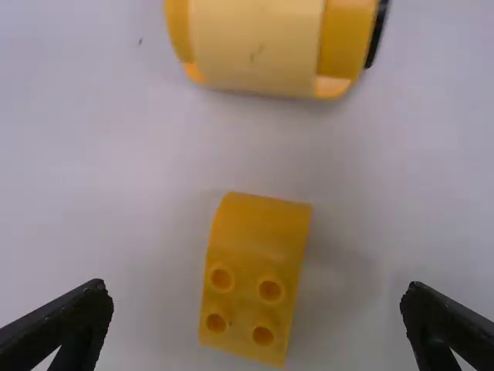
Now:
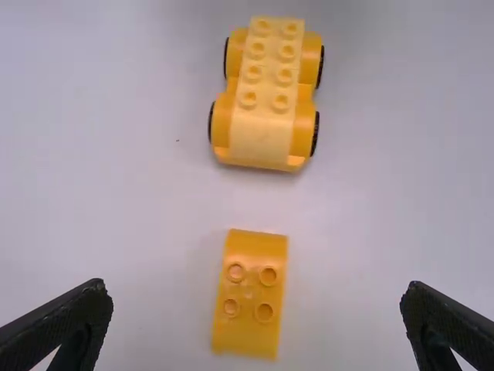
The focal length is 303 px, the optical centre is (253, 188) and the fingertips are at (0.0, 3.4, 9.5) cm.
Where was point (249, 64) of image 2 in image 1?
out of view
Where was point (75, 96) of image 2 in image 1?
out of view
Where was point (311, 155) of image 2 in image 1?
[366, 67]
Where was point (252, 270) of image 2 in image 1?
[250, 268]
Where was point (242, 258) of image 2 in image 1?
[237, 251]
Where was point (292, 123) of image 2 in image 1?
[323, 4]
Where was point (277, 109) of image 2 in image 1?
out of view
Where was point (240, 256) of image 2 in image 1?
[234, 248]
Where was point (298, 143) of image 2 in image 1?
[334, 52]
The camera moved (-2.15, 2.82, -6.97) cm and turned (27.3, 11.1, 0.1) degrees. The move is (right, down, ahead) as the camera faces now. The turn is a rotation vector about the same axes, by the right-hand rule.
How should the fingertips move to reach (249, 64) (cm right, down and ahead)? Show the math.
Same point in image 1: out of view, so can't triangulate
Estimated depth: about 16.1 cm
Right of the camera = (x - centre x) * depth / focal length = (249 - 253) * 16.1 / 303 = -0.2 cm
Down from the camera = (y - centre y) * depth / focal length = (64 - 188) * 16.1 / 303 = -6.6 cm
From the fingertips = (right, down, depth) - fingertips = (-0.2, -6.6, 16.1) - (0.0, 3.4, 9.5) = (-0.2, -10.0, 6.6) cm
Between the fingers? no
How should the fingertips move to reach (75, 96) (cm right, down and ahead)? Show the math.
Same point in image 1: out of view, so can't triangulate
Estimated depth: about 20.4 cm
Right of the camera: about -12.2 cm
Down from the camera: about -6.3 cm
From the fingertips = (right, down, depth) - fingertips = (-12.2, -6.3, 20.4) - (0.0, 3.4, 9.5) = (-12.2, -9.7, 10.9) cm
Between the fingers? no
